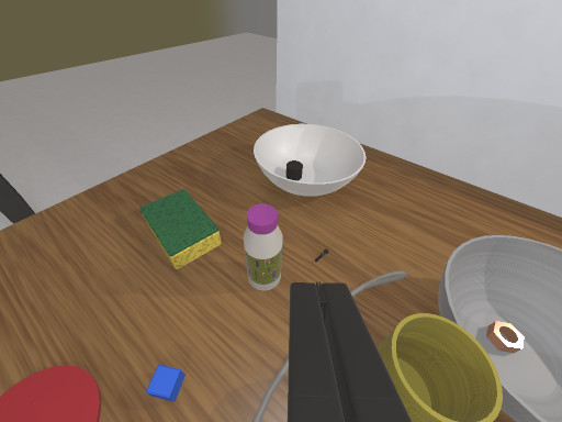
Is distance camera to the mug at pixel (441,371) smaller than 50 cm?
Yes
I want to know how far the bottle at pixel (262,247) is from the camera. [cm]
~25.3 cm
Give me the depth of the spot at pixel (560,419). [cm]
~22.1 cm
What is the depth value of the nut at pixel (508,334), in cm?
~27.2 cm
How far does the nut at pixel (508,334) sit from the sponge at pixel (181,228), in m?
~0.396 m
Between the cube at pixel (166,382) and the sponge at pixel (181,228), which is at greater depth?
The sponge
